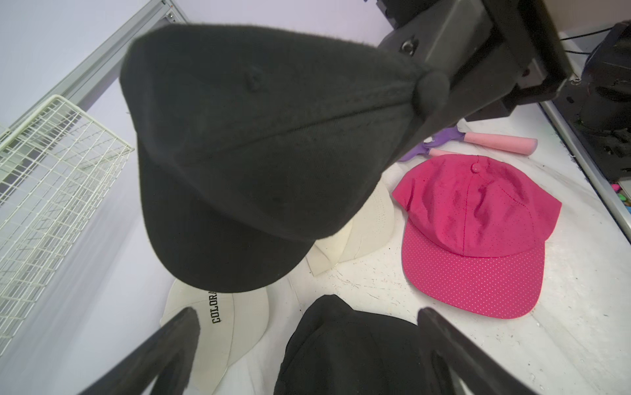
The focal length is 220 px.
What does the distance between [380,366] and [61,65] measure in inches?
25.41

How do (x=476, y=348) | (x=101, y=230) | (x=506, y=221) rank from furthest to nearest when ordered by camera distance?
1. (x=101, y=230)
2. (x=506, y=221)
3. (x=476, y=348)

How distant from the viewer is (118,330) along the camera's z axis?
0.387 meters

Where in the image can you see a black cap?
(256,137)

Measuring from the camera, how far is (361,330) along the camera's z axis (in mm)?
309

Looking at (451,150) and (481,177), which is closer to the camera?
(481,177)

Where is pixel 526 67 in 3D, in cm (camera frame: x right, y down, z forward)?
(10.9, -5.9, 11.0)

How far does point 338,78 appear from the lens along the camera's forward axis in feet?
0.221

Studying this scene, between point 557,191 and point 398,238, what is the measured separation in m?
0.241

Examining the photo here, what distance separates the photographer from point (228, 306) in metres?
0.446

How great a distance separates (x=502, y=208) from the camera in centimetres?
31.5

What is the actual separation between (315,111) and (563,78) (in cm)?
12.6

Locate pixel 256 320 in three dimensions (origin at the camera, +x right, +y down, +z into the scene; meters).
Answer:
(-0.104, 0.227, 0.426)

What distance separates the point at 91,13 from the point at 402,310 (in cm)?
72.8

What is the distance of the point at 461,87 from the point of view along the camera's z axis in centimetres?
9.7

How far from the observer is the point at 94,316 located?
0.362 metres

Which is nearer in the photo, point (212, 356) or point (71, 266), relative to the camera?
point (71, 266)

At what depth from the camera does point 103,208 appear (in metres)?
0.390
